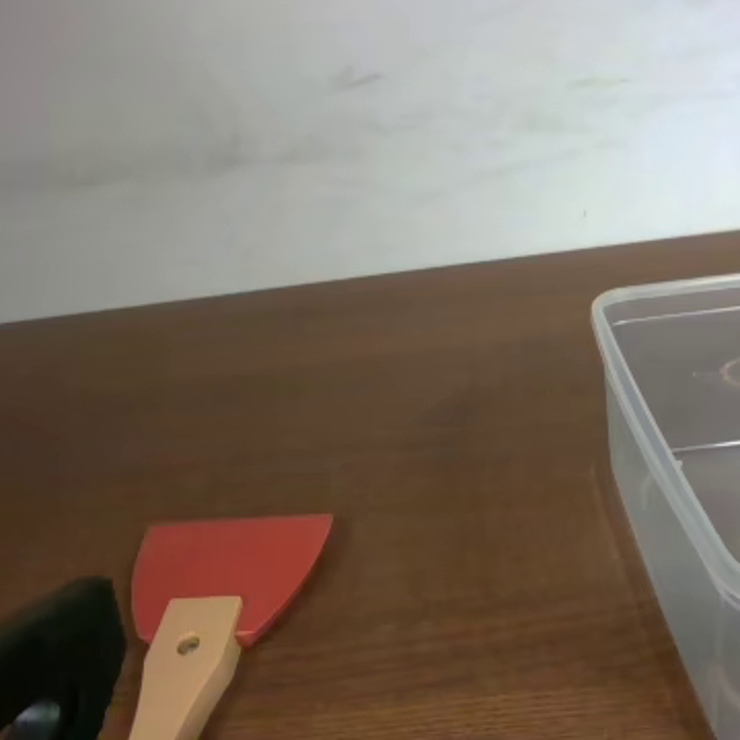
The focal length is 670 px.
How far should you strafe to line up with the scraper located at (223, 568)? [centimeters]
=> That's 10.3 cm left.
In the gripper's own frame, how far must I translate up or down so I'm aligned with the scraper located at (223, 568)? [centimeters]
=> It's 14.8 cm down in the gripper's frame.
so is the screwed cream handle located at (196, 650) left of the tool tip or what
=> Yes.
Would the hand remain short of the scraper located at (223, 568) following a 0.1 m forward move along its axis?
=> Yes.
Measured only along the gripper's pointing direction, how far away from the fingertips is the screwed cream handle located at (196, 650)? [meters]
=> 0.124 m along the approach axis.
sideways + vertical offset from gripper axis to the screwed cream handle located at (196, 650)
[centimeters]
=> You'd move 10.1 cm left and 15.1 cm down.
